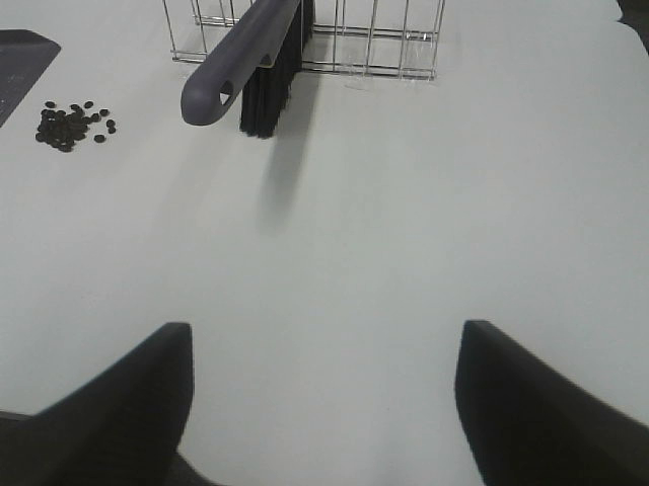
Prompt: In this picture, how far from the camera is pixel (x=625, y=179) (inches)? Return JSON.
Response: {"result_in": 18.7}

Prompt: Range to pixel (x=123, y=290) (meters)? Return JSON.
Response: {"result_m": 0.396}

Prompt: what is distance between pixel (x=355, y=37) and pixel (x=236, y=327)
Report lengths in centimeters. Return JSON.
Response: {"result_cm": 40.4}

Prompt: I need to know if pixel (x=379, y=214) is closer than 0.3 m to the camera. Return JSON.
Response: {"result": false}

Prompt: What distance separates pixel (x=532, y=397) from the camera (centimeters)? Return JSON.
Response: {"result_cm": 8.6}

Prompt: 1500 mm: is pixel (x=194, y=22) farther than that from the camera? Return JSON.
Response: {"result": false}

